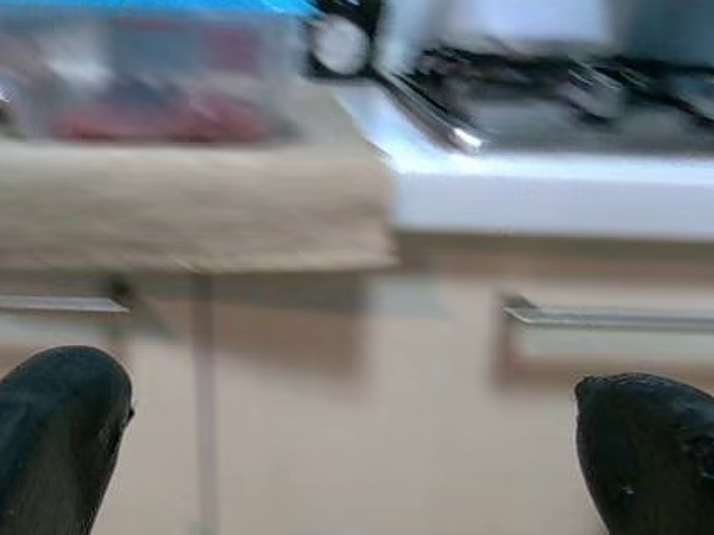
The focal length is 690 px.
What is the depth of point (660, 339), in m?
0.425
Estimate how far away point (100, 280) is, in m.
0.415
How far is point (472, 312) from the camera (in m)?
0.424
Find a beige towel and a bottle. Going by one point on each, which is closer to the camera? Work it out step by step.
Beige towel: pixel (2, 205), depth ≈ 37.9 cm
Bottle: pixel (344, 31), depth ≈ 76.4 cm
Compare the depths: 37.9 < 76.4
Answer: beige towel
